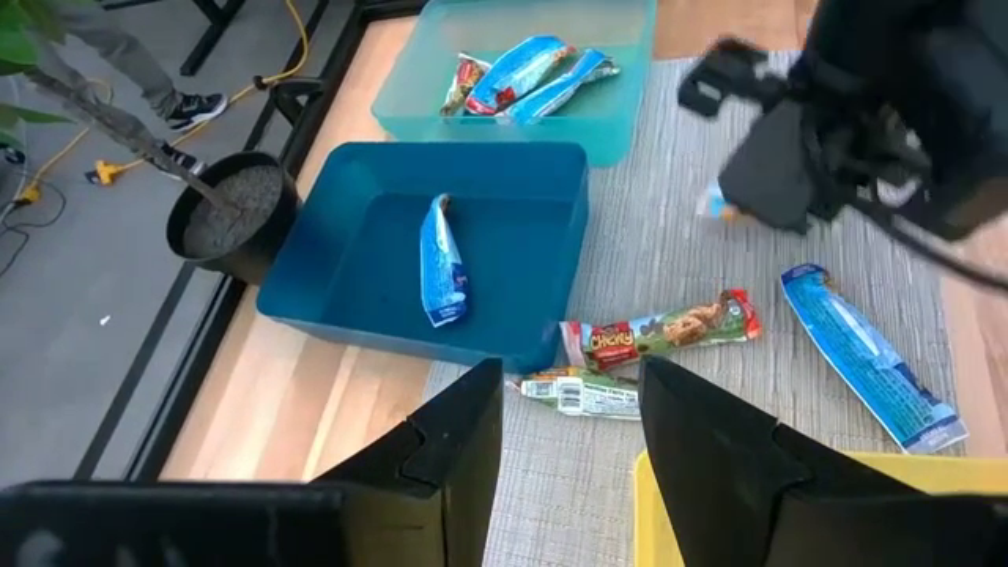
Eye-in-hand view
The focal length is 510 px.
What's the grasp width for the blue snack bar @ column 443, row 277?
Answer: The blue snack bar @ column 443, row 277: about 36mm.
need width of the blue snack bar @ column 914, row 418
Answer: About 36mm.
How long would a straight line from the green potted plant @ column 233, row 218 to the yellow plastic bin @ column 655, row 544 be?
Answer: About 433mm apart.
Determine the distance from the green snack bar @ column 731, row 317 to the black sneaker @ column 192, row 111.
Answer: Close to 2767mm.
